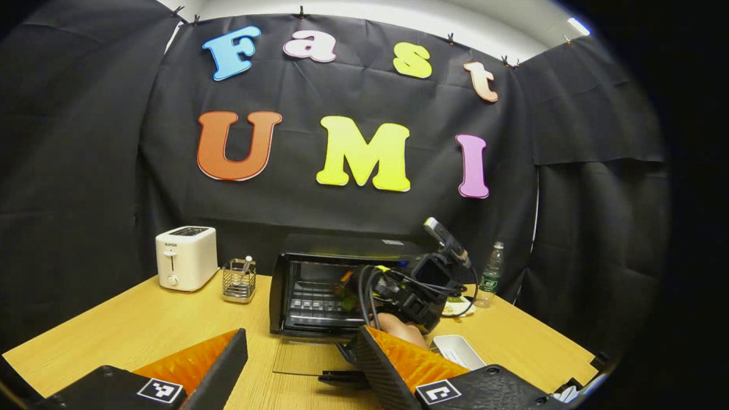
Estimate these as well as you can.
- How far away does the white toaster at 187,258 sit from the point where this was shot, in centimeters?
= 48.8
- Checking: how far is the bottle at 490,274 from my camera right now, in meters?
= 0.659
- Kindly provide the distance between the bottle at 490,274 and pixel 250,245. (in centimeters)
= 80.1
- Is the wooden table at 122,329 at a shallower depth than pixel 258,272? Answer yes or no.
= yes
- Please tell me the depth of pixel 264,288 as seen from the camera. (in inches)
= 25.0
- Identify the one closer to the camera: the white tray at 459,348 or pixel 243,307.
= white tray at 459,348
